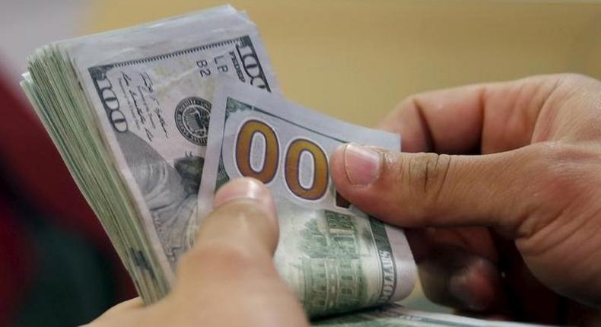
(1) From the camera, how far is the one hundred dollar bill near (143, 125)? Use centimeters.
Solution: Around 38.1 centimeters
